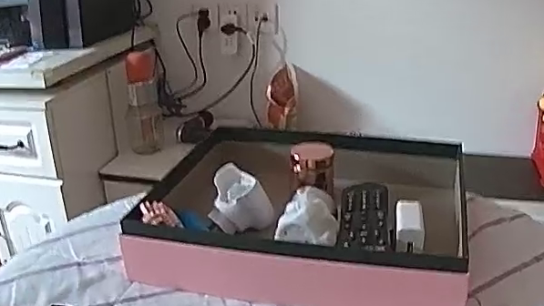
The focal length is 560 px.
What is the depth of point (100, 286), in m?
0.441
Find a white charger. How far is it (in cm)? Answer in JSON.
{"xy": [407, 225], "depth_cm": 46.2}
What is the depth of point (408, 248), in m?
0.463
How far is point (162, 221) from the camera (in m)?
0.447
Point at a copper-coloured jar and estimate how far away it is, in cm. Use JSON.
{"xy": [312, 168], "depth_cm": 56.4}
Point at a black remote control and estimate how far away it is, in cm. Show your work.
Position in the image: (364, 216)
Endpoints: (339, 214), (394, 217)
Size in the image = √((394 − 339)² + (217 − 214)²) = 55 px
True size ≈ 4.8 cm
Distance from the camera = focal length × true size ÷ size in the image = 560 × 4.8 ÷ 55 = 48.9 cm
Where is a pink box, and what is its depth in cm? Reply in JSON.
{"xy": [298, 278], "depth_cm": 41.6}
